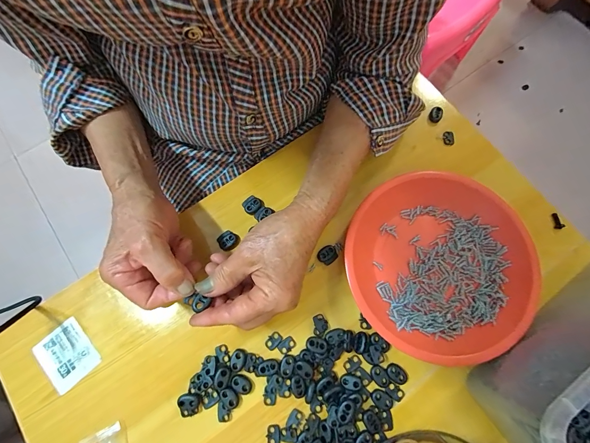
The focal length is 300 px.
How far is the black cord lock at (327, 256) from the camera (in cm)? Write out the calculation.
Edges: (318, 261), (336, 248)
Physical size ≈ 2.4 cm
Size in pixels = √((336 - 318)² + (261 - 248)²) = 22 px
Depth = focal length × physical size / size in pixels = 300 × 2.4 / 22 = 32.7 cm
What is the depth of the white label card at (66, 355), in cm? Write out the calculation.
Edges: (51, 332), (82, 378)
Physical size ≈ 5.9 cm
Size in pixels = √((82 - 51)² + (378 - 332)²) = 55 px
Depth = focal length × physical size / size in pixels = 300 × 5.9 / 55 = 32.2 cm
